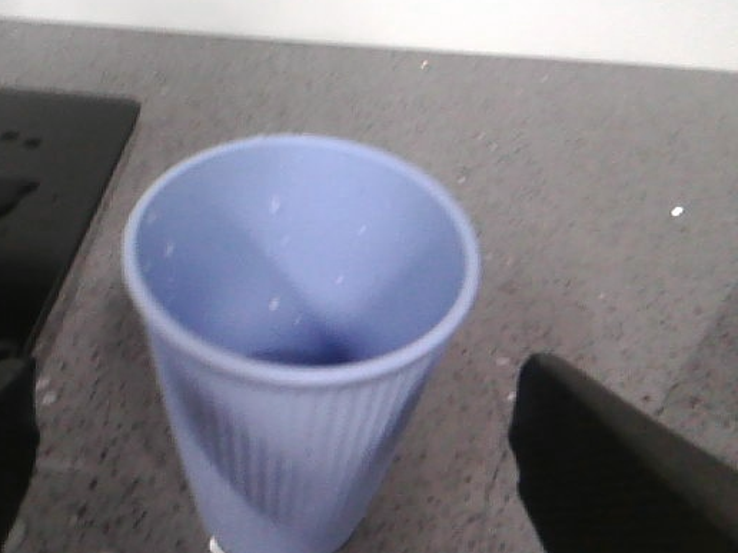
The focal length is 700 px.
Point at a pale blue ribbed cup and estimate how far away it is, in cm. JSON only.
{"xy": [301, 267], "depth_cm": 22.0}
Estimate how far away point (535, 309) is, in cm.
29.8
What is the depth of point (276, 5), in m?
0.469
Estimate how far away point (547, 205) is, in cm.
35.7
